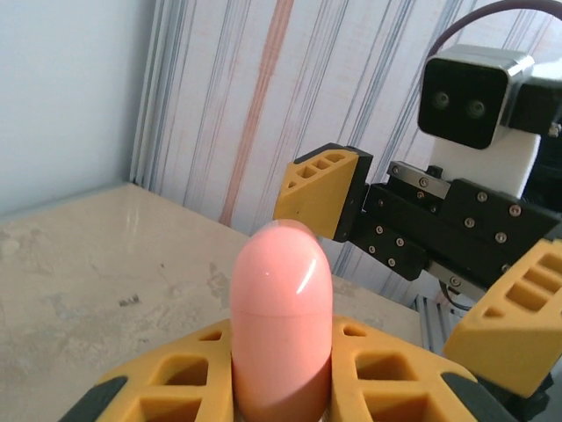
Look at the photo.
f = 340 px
The spot at pixel (313, 79) and the spot at pixel (327, 333): which one is nearer to the camera? Use a full sentence.
Between the spot at pixel (327, 333) and the spot at pixel (313, 79), the nearer to the camera turns out to be the spot at pixel (327, 333).
What distance is the spot at pixel (183, 66) from the camera at? Use a full sentence.
The estimated depth of the spot at pixel (183, 66) from the camera is 77.3 cm.
Tell me the distance between the camera and the spot at pixel (371, 112). Use a full sentence.
From where the picture was taken, the spot at pixel (371, 112) is about 68.0 cm away.
I want the depth gap: how far behind the spot at pixel (309, 309) is the spot at pixel (198, 22)? Use a full sentence.
The extra depth of the spot at pixel (198, 22) over the spot at pixel (309, 309) is 67.4 cm.
What distance is the spot at pixel (184, 236) from the camera at? Use a full sentence.
In camera coordinates, the spot at pixel (184, 236) has a depth of 67.6 cm.
Estimate the true distance between the spot at pixel (198, 22) and the spot at pixel (183, 66). Use a full sentence.
Measured in 3D, the distance from the spot at pixel (198, 22) to the spot at pixel (183, 66) is 9.8 cm.
